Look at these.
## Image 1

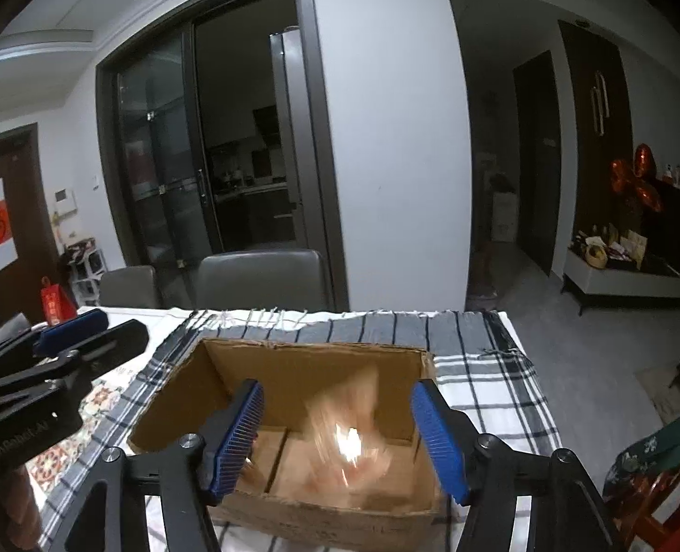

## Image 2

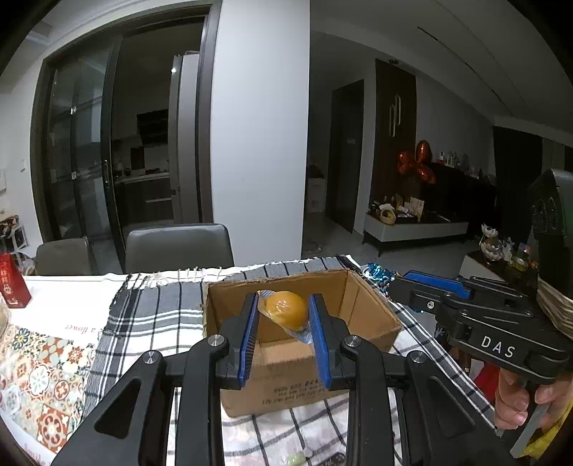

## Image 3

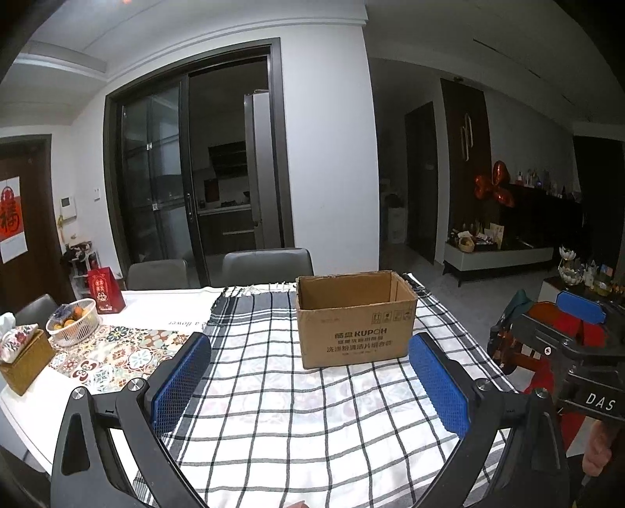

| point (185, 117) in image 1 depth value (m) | 1.29 |
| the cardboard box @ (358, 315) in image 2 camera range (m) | 0.33 |
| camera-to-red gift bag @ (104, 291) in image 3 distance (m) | 0.67 |
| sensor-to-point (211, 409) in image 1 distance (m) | 0.27 |
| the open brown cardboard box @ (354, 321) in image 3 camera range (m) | 0.43 |
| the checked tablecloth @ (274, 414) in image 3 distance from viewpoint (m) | 0.36 |
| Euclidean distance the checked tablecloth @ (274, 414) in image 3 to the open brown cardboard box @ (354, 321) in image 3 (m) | 0.23 |
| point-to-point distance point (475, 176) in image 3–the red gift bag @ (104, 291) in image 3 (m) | 3.22 |
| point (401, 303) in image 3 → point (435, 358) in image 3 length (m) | 0.35 |
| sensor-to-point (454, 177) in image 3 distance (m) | 2.15 |
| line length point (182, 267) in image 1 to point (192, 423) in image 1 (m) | 1.75 |
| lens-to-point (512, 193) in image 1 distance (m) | 2.77 |
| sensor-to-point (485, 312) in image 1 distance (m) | 0.53 |
